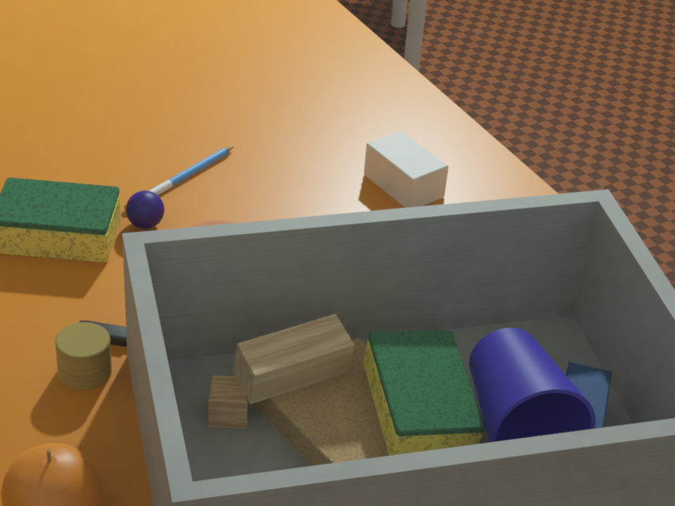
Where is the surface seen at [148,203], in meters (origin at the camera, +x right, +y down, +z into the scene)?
(-0.162, -0.042, 1.176)

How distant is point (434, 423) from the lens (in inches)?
37.29

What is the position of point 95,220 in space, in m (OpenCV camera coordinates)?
(-0.202, -0.027, 1.143)

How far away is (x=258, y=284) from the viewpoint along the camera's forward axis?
1.04 meters

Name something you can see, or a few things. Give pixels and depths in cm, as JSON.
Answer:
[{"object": "cube", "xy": [227, 403], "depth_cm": 99.3}, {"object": "sponge", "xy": [58, 219], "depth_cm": 114.0}]

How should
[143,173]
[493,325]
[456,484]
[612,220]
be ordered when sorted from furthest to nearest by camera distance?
[143,173] → [493,325] → [612,220] → [456,484]

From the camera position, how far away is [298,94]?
138.7cm

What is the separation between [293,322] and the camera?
1.07 meters

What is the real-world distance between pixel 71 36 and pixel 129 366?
520 mm

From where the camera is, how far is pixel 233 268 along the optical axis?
3.352 ft

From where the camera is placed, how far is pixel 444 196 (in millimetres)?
1261

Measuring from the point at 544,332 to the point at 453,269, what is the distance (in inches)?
4.08

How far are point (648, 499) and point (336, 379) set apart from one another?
0.814 feet

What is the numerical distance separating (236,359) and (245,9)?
0.63 meters

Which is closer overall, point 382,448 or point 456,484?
point 456,484

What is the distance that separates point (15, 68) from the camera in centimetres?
139.2

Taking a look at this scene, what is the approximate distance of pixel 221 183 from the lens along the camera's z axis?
1.26 meters

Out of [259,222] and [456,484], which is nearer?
[456,484]
